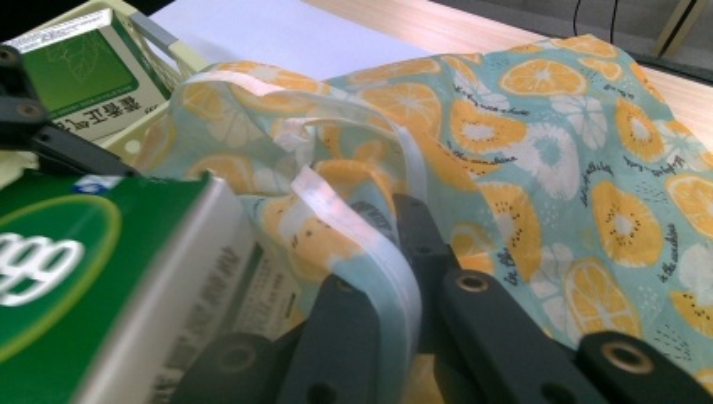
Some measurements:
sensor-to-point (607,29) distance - 126cm
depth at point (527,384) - 5cm
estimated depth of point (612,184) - 22cm
